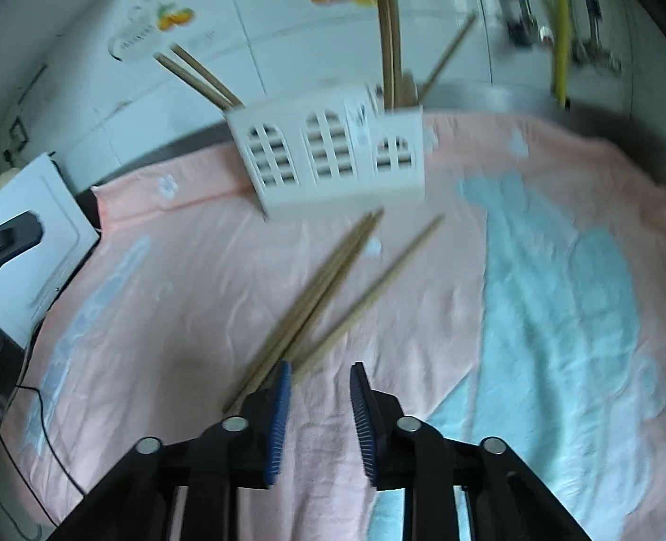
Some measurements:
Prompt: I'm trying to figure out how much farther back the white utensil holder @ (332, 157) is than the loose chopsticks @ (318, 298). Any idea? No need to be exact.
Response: The white utensil holder @ (332, 157) sits 4 centimetres further back.

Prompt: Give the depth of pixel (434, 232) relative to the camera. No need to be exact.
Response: Around 27 centimetres.

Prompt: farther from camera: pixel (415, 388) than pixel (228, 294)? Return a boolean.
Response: false

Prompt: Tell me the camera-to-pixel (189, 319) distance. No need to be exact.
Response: 25 centimetres from the camera.

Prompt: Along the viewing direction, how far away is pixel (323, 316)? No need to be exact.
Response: Around 22 centimetres.

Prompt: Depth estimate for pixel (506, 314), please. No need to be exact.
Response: About 19 centimetres from the camera.

